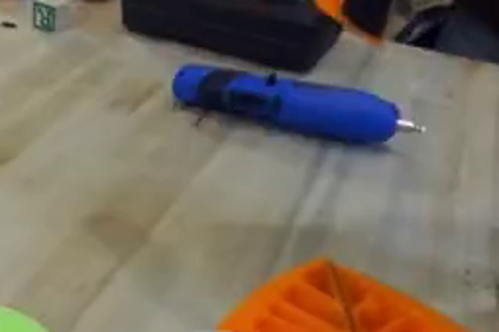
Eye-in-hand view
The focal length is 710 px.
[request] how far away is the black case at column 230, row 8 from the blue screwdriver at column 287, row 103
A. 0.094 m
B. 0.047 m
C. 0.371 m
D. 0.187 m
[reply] D
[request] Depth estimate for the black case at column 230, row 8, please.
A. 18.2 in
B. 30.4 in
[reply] B
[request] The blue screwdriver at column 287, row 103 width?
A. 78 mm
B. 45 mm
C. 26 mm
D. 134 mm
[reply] B
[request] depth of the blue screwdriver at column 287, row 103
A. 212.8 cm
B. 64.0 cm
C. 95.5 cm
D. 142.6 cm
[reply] B
